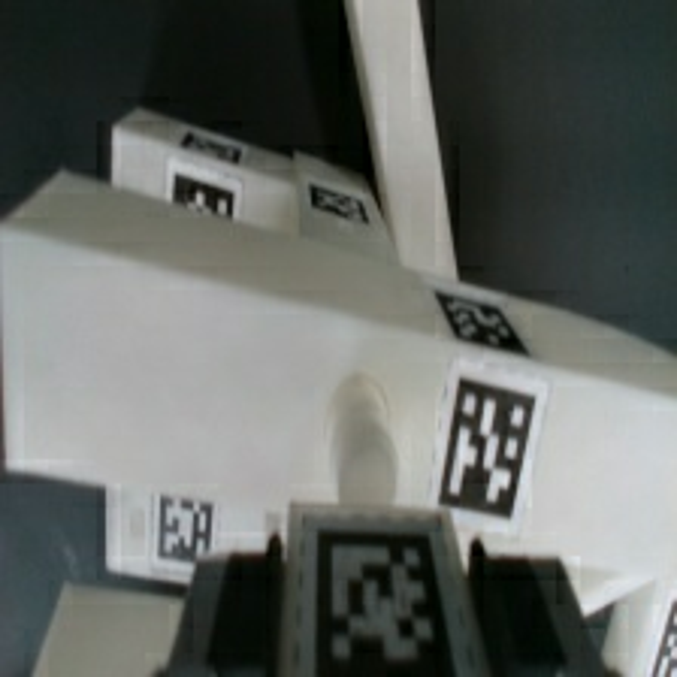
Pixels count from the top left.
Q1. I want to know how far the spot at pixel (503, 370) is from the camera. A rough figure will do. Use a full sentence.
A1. The spot at pixel (503, 370) appears at a camera distance of 11 centimetres.

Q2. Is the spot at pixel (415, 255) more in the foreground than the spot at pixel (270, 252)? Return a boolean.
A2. False

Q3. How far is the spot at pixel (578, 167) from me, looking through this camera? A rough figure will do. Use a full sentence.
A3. The distance from the camera to the spot at pixel (578, 167) comes out to 21 centimetres.

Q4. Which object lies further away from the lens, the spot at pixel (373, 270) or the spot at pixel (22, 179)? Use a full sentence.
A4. Of the spot at pixel (373, 270) and the spot at pixel (22, 179), the more remote from the camera is the spot at pixel (22, 179).

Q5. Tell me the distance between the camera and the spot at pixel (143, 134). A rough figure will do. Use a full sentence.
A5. The distance between the lens and the spot at pixel (143, 134) is 16 centimetres.

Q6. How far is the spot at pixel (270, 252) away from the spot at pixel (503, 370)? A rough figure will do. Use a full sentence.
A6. The spot at pixel (270, 252) and the spot at pixel (503, 370) are 6 centimetres apart.

